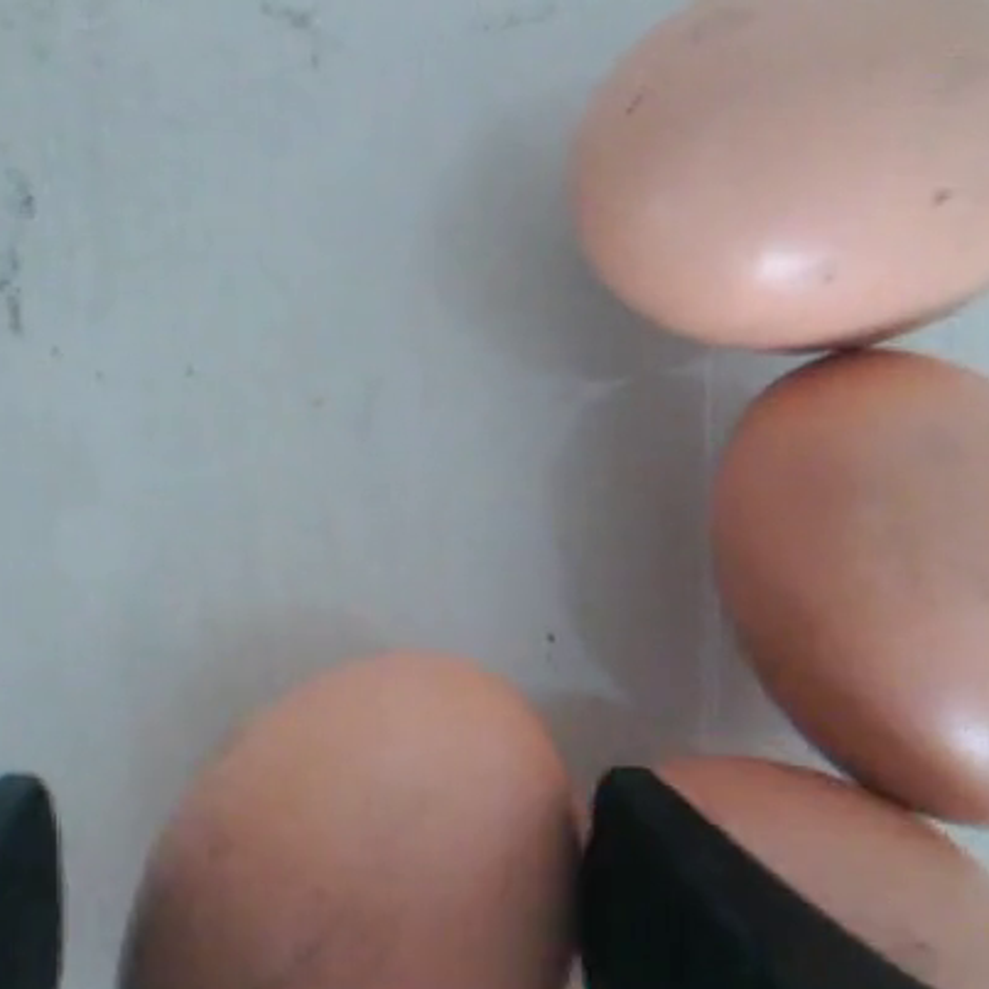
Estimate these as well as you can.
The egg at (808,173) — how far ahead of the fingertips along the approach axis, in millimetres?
23
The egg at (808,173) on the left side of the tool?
no
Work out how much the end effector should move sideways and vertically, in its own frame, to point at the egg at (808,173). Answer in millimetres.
right: 48, then up: 64
